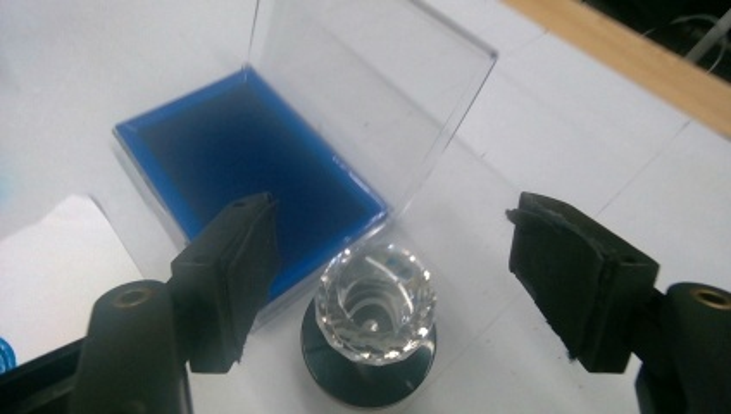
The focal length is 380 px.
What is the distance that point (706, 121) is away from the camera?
27.8cm

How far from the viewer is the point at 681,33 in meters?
1.30

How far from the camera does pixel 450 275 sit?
0.18 metres

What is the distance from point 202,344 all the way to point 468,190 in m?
0.17

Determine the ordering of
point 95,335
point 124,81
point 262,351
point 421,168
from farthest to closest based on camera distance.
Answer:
1. point 124,81
2. point 421,168
3. point 262,351
4. point 95,335

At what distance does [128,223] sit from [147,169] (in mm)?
29

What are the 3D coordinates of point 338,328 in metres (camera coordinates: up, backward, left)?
(-0.034, -0.105, 0.007)

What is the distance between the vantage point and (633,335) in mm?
72

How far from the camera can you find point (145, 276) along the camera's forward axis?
0.17 m

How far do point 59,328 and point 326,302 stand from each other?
0.13 m

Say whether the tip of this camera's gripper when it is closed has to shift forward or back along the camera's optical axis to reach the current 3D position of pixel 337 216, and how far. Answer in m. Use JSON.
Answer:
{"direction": "forward", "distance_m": 0.068}

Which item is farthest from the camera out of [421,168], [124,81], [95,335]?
[124,81]

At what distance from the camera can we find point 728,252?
0.20m

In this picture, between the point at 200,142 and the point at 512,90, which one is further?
the point at 512,90

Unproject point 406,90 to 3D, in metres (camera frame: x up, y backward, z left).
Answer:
(0.079, -0.251, -0.028)

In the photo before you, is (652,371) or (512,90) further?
(512,90)

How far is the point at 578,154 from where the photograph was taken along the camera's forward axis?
9.11 inches

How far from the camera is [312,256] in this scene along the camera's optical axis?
0.553ft

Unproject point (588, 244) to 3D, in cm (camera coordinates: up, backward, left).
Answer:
(-0.7, -7.6, -4.6)

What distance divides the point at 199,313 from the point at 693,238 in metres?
0.25

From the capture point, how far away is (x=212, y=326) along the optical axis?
73 mm

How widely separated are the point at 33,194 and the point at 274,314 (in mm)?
145

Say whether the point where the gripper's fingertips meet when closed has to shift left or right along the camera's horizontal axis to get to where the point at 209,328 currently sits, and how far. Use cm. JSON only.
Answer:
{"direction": "left", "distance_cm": 3.9}

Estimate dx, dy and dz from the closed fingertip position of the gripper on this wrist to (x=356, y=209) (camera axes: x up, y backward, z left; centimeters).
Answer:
(0.8, -6.9, 1.3)

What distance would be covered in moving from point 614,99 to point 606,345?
0.25 m

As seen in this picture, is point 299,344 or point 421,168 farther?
point 421,168

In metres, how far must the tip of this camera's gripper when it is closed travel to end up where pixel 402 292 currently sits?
0.02
